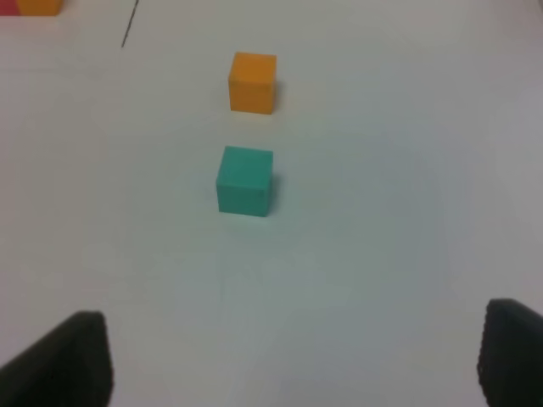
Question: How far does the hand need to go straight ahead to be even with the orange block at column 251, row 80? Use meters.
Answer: 0.389

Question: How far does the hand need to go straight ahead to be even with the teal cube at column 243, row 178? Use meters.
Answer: 0.282

